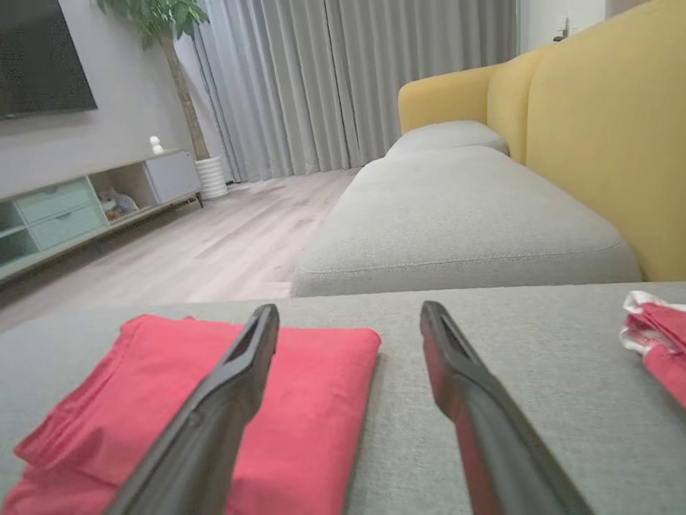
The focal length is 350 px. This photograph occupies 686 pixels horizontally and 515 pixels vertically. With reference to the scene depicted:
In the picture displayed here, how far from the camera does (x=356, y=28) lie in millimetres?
3203

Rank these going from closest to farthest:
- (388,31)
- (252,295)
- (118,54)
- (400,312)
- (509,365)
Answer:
(509,365) → (400,312) → (252,295) → (118,54) → (388,31)

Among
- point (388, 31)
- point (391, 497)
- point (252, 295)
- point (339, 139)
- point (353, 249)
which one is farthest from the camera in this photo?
point (339, 139)

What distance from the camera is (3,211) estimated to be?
1698 millimetres

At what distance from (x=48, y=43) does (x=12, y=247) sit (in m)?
1.284

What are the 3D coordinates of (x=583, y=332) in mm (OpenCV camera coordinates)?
(191, 59, 271)

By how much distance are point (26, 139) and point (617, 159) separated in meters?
2.788

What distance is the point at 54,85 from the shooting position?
2.153m

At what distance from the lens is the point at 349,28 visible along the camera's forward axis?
321.5 cm

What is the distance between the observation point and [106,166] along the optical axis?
2258 mm

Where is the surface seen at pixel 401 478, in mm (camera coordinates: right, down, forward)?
(31, 119, 180)

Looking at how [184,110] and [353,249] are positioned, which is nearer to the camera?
[353,249]

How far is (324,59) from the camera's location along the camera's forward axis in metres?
3.364

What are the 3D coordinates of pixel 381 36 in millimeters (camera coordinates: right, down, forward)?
(339, -1913, 3177)

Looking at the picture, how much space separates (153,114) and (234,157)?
3.320ft

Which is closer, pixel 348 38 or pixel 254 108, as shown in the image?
pixel 348 38

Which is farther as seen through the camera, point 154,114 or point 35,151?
point 154,114

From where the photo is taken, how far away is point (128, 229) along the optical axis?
2.735m

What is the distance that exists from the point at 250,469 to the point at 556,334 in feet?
0.806

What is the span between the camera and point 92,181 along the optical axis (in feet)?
7.903

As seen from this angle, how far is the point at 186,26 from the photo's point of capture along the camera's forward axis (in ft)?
9.186

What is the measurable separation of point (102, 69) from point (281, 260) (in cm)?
221.1

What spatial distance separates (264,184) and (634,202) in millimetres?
3353
